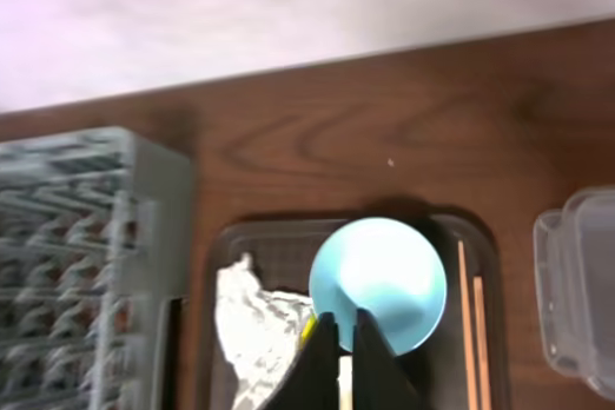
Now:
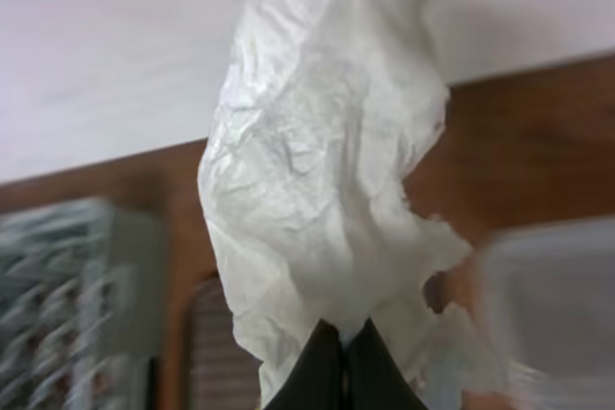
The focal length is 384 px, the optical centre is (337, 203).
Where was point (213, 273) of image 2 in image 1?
[245, 217]
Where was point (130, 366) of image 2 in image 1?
[154, 306]
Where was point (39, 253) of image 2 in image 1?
[63, 181]
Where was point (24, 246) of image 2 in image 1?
[46, 172]
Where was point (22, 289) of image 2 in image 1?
[45, 218]
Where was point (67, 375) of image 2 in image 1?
[88, 308]
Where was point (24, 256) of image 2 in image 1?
[47, 182]
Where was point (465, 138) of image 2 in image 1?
[537, 92]
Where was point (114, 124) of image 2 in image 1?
[147, 48]
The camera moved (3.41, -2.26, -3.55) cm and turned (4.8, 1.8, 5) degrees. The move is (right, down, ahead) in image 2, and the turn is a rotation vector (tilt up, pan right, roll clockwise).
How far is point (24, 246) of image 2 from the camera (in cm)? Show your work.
Same point in image 1: (46, 172)
Lens distortion: small
Without the rotation = (46, 172) rotated by (-4.8, -1.8, -5) degrees = (26, 230)
Disparity in y = 230 - 246 = -16 px
Pixels from centre = 230 - 203 = 27 px
Depth = (focal length * move down - pixels from centre * move ahead) / disparity = (384 * (-2.26) - 27 * (-3.55)) / (-16) = (-867.84 - (-95.85)) / (-16) = -771.99 / (-16) = 48.2 cm
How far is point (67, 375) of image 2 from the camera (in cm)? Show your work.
Same point in image 1: (88, 308)
Lens distortion: small
Without the rotation = (88, 308) rotated by (-4.8, -1.8, -5) degrees = (75, 369)
Disparity in x = 75 - 67 = 8 px, too small to triangulate
Depth by eye: about 45.1 cm
